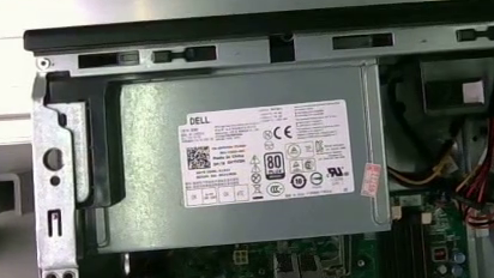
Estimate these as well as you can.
<question>A person facing the same way as the camera: which side of the small pink sticker seen at (369, 186) is the white sticker seen at (276, 152) on for them, right or left?</question>
<answer>left</answer>
<question>To grab the small pink sticker seen at (369, 186) from the side while staying clear of the white sticker seen at (276, 152), approach from its right or left side, camera's view?</question>
<answer>right</answer>
